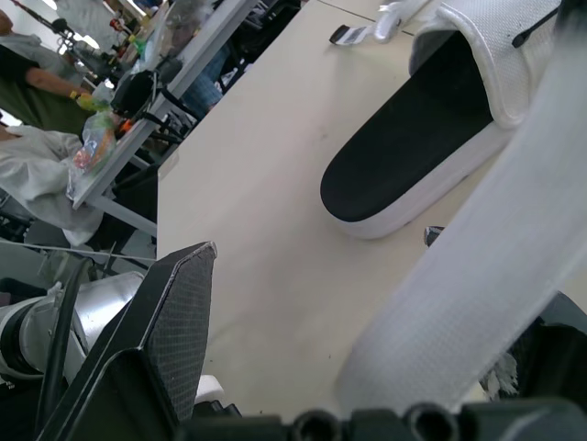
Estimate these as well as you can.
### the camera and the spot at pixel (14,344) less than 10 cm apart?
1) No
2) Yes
1) No

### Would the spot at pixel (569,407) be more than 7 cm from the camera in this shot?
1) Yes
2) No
2) No

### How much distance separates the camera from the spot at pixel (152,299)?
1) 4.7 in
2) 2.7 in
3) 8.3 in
2) 2.7 in

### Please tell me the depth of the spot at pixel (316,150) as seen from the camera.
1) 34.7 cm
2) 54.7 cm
1) 34.7 cm

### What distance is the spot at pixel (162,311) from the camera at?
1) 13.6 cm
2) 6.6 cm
2) 6.6 cm

